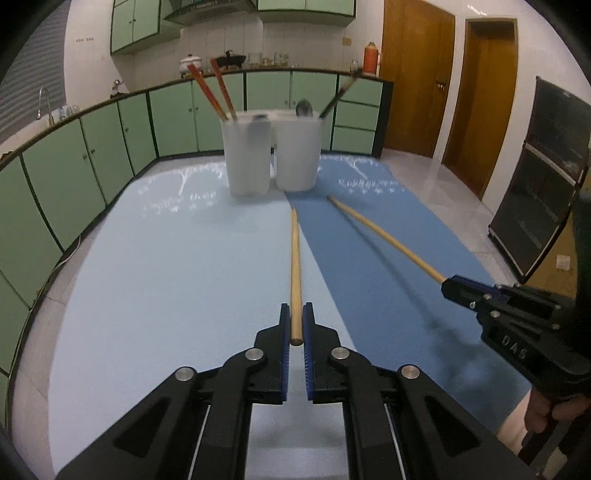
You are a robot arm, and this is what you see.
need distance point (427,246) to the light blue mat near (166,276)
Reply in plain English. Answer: The distance of point (427,246) from the light blue mat near (166,276) is about 0.335 m.
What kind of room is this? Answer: It looks like a kitchen with cabinets along the walls.
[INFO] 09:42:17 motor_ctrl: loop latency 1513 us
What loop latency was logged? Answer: The logged loop latency was 1513 us.
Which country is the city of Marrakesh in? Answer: Marrakesh is in Morocco.
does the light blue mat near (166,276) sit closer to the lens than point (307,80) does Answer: yes
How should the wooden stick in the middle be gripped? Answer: Gently, around its shaft
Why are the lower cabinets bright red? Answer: They aren't; they're green
